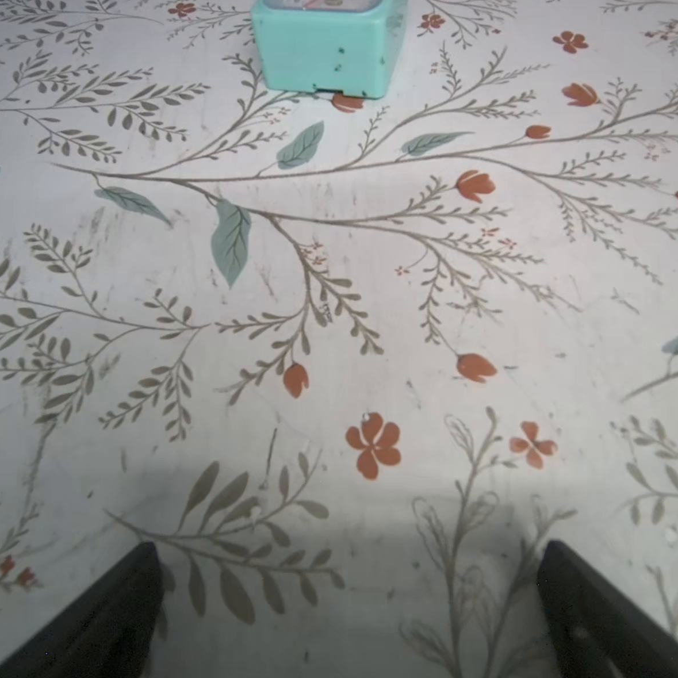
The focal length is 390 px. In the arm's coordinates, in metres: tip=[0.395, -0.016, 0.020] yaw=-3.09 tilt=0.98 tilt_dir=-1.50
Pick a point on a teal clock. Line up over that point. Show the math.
Teal clock: at (326, 41)
Spot straight below the gripper: (348, 560)
Error right in the picture ~ -0.007 m
Error up in the picture ~ 0.180 m
Picture right, in the arm's axes = (cos(yaw), sin(yaw)) = (cos(-3.09), sin(-3.09)) = (-0.999, -0.052)
Picture up, in the arm's axes = (-sin(yaw), cos(yaw)) = (0.052, -0.999)
Move = error right * picture right + error up * picture up = -0.007 * (-0.999, -0.052) + 0.180 * (0.052, -0.999) = (0.016, -0.179) m
Goal = tip + move = (0.395, -0.016) + (0.016, -0.179) = (0.411, -0.195) m
Length of the move = sqrt(0.016**2 + (-0.179)**2) = 0.180 m
Lined up to begin with (within 0.02 m)? 0.180 >= 0.02, so no
